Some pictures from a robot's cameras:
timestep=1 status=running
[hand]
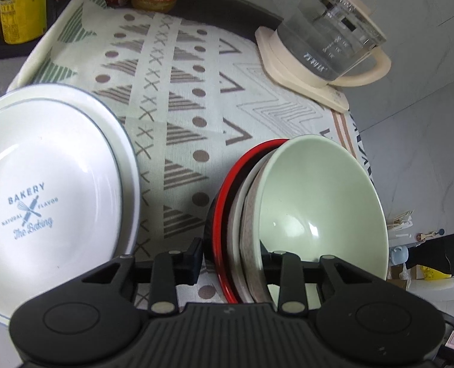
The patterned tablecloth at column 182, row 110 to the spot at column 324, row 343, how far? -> 241 millimeters
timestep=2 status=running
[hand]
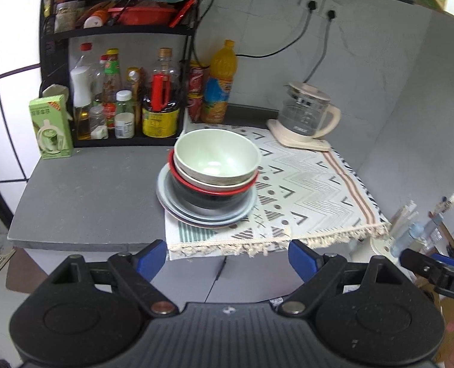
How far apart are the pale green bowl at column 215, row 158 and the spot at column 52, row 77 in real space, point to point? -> 533 millimeters
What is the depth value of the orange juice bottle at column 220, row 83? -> 596 millimeters
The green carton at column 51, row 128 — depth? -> 389 millimeters
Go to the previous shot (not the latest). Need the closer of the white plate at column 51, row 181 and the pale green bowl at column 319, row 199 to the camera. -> the white plate
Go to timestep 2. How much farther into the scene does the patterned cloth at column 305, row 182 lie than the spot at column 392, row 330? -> 535 millimeters
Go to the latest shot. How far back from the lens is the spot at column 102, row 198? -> 402 millimeters
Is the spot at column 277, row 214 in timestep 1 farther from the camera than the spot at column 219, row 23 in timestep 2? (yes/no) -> no
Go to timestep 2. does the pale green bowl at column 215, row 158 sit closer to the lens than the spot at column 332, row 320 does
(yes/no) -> no
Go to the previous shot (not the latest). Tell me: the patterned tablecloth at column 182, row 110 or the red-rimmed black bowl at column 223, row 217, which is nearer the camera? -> the red-rimmed black bowl
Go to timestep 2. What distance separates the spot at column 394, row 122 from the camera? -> 936 millimeters
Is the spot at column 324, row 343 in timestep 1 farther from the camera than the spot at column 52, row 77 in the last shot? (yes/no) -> no
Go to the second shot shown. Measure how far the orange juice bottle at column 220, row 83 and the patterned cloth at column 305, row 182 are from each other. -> 367 millimeters
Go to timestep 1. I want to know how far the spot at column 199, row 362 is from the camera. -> 38 millimeters
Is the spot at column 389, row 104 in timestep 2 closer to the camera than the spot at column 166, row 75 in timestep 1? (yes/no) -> no
